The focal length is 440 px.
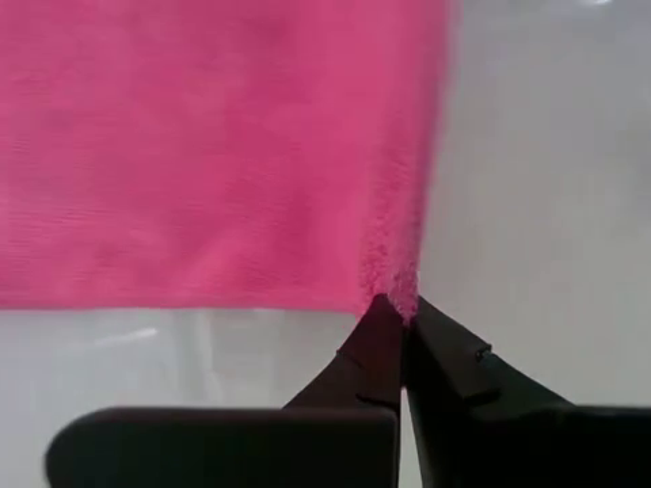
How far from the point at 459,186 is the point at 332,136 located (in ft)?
0.228

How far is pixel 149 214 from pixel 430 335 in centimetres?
17.2

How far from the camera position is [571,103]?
0.755 ft

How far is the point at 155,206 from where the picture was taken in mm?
216

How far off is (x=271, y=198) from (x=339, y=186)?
3.3 cm

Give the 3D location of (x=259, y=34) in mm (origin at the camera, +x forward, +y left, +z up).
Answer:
(224, 33, 105)

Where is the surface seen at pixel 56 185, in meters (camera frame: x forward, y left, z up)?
(0.216, 0.127, 0.028)

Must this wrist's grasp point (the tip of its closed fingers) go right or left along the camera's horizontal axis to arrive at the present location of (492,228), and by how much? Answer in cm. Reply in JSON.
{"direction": "right", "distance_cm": 6.8}

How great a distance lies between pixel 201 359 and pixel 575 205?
20.7 cm

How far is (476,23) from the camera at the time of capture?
0.763 ft

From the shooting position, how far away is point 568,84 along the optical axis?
23.1 centimetres

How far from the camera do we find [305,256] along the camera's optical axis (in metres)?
0.213

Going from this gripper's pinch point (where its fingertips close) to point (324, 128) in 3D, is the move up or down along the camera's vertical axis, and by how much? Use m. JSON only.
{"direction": "up", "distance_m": 0.078}

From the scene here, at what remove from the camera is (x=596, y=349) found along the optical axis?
8.58 inches

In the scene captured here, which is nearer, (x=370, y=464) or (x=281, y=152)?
(x=370, y=464)

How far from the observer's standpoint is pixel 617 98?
0.232 meters

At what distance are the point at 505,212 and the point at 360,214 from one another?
0.077 metres

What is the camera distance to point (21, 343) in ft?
0.686

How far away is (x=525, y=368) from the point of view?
0.709ft

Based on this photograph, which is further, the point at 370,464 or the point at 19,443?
the point at 19,443

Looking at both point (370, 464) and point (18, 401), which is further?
point (18, 401)

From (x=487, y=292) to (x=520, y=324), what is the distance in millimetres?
24

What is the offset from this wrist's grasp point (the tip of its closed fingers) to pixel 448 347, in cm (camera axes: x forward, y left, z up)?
(-3.3, -0.3, 0.2)

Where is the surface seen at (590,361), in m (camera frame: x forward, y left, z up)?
(0.217, -0.138, -0.061)

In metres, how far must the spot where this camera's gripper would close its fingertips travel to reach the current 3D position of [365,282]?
0.103
